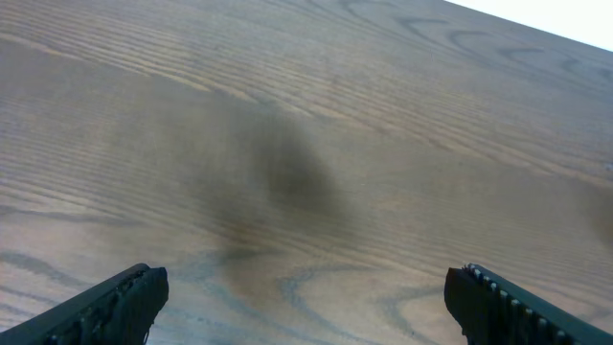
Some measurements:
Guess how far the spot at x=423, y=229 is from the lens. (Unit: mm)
~377 mm
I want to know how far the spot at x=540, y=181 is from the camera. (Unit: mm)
~451 mm
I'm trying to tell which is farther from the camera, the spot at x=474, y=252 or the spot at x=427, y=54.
the spot at x=427, y=54
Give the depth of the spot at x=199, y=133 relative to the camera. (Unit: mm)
~370 mm
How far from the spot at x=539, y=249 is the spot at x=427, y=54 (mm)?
~335 mm
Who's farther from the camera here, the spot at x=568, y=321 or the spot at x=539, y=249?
the spot at x=539, y=249
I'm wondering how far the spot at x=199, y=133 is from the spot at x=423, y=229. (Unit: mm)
~293 mm
